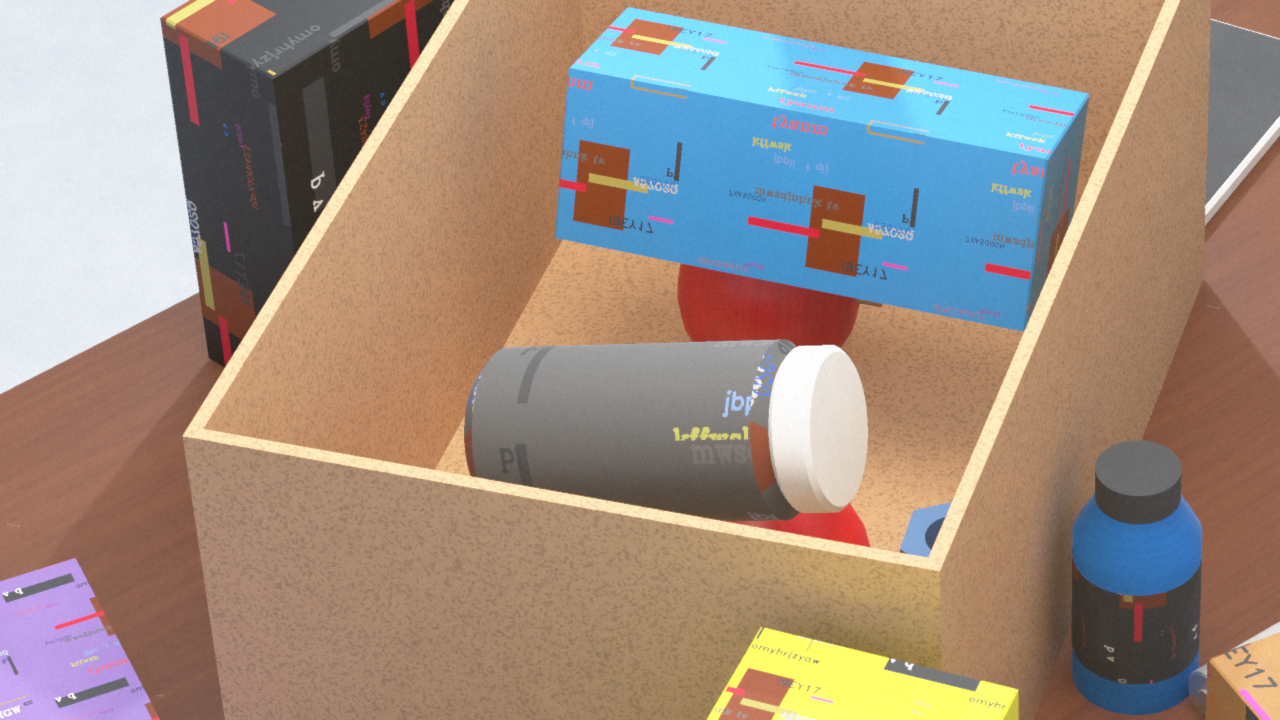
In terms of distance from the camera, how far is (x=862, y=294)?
171.1cm

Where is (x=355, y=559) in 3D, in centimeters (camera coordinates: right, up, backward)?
(-9.5, -6.7, -156.2)

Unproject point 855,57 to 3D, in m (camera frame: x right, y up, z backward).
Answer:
(0.080, 0.113, -1.745)

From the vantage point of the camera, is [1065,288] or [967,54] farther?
[967,54]

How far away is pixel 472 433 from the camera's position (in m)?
1.622

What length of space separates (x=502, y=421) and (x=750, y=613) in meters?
0.143

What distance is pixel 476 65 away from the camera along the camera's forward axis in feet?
5.780

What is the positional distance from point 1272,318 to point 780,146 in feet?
0.824

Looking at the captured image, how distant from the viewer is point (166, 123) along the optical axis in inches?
119.54

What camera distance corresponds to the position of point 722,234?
171.8cm

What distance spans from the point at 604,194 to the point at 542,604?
23.0 centimetres

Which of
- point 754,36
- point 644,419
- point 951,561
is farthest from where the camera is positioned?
point 754,36

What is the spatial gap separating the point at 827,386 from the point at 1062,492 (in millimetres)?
113

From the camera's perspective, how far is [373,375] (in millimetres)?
1707

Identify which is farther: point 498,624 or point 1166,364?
point 1166,364

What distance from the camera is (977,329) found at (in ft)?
6.038

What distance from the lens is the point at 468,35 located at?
5.733 ft
